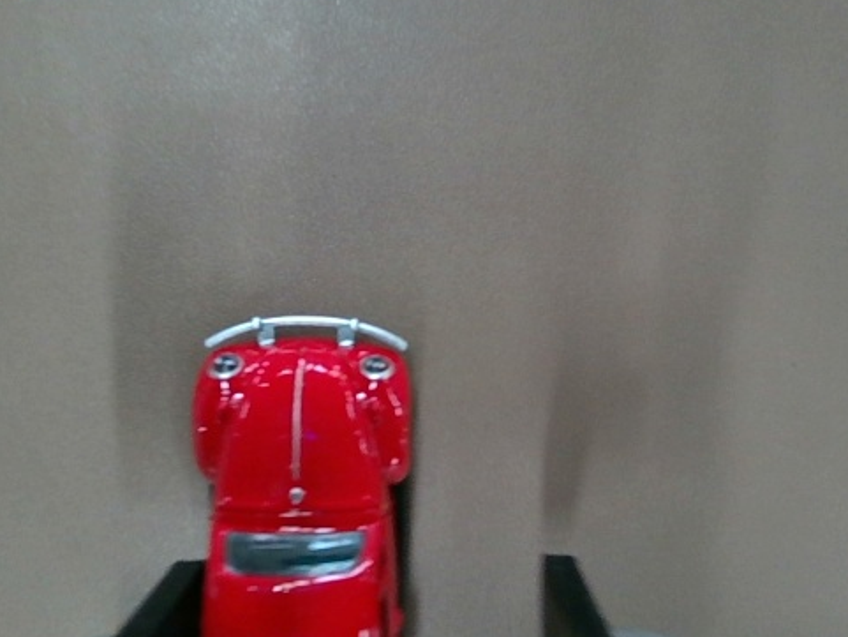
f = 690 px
Would you say the red beetle toy is left or right of the gripper?
Answer: Left
Work out whether, in its camera frame, the gripper shifts up or down to point straight at the red beetle toy.
Answer: Up
Please report the distance between the lens and the red beetle toy. No need to be exact.
Answer: About 0.13 metres
